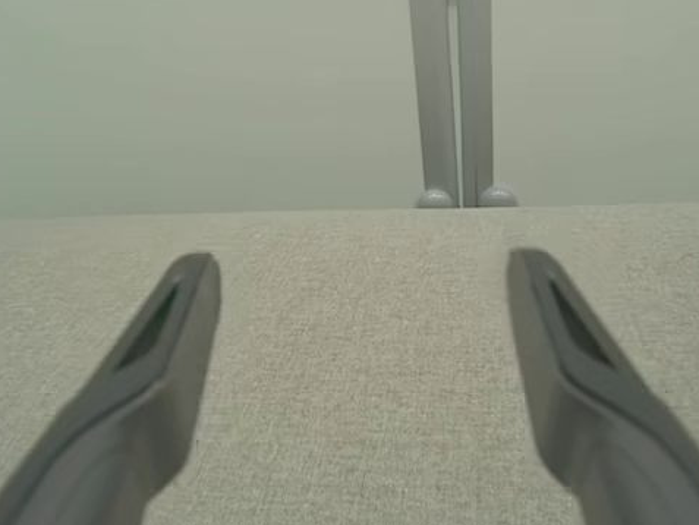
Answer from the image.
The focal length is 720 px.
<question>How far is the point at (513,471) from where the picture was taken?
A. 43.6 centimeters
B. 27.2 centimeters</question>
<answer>B</answer>
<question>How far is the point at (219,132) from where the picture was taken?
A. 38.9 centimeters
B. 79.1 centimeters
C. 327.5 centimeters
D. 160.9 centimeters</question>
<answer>B</answer>
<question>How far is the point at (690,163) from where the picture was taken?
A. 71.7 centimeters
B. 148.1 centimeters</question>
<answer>A</answer>
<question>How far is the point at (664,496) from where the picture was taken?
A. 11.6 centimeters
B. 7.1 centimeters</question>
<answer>B</answer>
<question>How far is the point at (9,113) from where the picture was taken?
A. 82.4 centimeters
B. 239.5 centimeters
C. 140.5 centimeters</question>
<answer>A</answer>
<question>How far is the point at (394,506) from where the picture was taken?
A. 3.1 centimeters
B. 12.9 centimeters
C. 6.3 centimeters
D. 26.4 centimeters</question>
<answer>D</answer>
